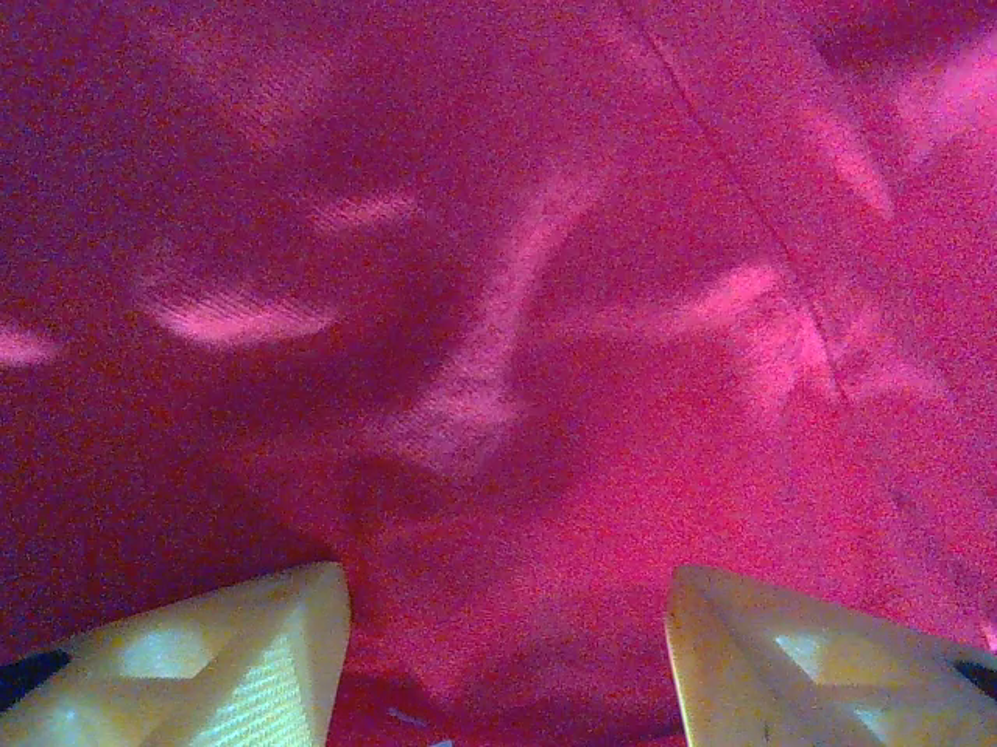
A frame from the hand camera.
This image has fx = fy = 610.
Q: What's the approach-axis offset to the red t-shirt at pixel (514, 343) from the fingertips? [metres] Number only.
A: 0.019
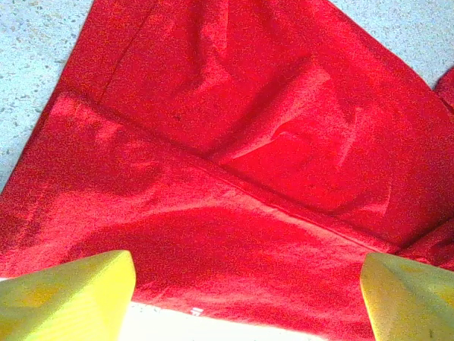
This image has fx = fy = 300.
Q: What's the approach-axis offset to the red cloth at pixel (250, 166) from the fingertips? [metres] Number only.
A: 0.173
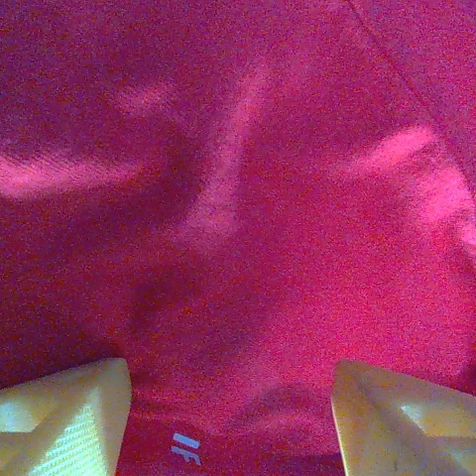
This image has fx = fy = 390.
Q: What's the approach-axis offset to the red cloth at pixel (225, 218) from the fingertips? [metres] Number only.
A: 0.018
